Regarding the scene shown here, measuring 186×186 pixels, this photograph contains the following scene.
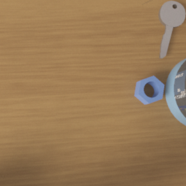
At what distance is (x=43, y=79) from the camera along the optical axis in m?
0.22

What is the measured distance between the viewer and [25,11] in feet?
0.74

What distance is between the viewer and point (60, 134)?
0.718ft

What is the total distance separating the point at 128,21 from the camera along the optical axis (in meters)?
0.24

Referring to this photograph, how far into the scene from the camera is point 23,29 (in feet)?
0.73

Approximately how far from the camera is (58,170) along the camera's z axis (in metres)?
0.21

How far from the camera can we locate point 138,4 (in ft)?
0.80
